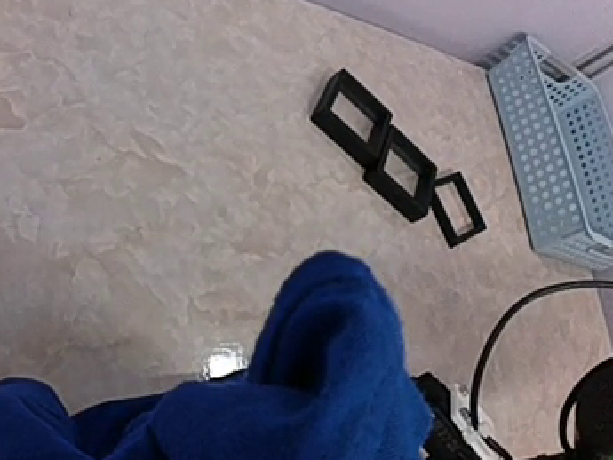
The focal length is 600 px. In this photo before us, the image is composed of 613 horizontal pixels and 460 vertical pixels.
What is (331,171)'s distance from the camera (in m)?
0.54

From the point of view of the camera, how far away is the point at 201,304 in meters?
0.41

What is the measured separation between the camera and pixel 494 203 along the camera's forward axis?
707 millimetres

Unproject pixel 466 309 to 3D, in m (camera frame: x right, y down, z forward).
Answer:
(0.158, 0.079, 0.596)

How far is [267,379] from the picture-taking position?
0.305 ft

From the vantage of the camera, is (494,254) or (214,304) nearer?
(214,304)

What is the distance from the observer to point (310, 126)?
547mm

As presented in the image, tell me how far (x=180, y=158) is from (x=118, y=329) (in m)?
0.14

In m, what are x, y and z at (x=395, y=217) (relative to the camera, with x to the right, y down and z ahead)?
(0.083, -0.011, 0.576)

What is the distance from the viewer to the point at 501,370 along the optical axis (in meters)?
0.60

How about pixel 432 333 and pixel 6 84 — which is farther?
pixel 432 333

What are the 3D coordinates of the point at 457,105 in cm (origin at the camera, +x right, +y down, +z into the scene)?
(18.6, -15.0, 73.8)

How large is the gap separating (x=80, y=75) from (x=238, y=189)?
0.477ft

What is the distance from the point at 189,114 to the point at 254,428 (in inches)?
16.20

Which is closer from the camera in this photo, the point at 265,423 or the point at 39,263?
the point at 265,423

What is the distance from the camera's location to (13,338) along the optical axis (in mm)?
320

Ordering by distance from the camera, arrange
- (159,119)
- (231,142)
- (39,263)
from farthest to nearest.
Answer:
1. (231,142)
2. (159,119)
3. (39,263)

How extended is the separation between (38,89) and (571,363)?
2.128 ft

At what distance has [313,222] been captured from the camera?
1.656 ft

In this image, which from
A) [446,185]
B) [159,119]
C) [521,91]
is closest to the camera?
[159,119]

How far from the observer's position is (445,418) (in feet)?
1.11

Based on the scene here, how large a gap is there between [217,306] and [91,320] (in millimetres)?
92

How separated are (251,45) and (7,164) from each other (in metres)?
0.26
